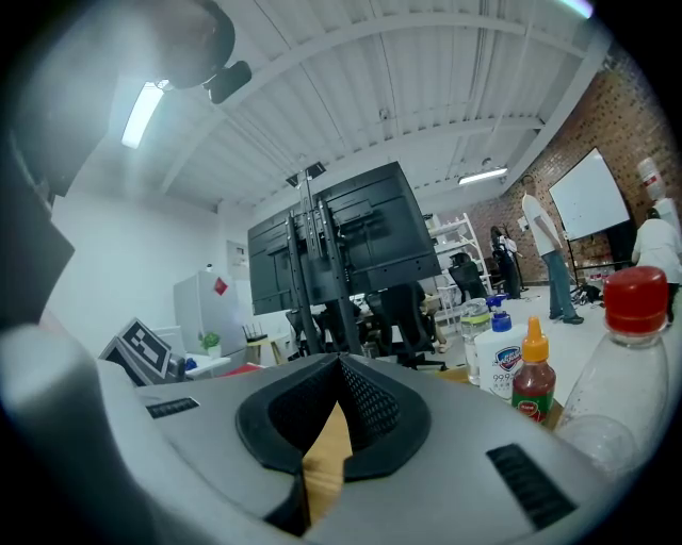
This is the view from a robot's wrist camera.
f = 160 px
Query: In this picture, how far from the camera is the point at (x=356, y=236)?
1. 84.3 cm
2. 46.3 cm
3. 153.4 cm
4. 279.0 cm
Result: 1. 84.3 cm
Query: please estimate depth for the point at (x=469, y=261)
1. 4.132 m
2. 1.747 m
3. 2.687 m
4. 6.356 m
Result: 2. 1.747 m
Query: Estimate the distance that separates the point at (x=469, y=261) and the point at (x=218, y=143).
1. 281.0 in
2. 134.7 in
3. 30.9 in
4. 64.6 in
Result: 2. 134.7 in
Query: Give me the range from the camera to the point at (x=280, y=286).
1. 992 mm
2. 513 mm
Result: 1. 992 mm
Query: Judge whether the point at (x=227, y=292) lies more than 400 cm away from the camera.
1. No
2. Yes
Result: 1. No
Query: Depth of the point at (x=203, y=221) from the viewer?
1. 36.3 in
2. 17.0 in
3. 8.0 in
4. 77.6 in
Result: 4. 77.6 in
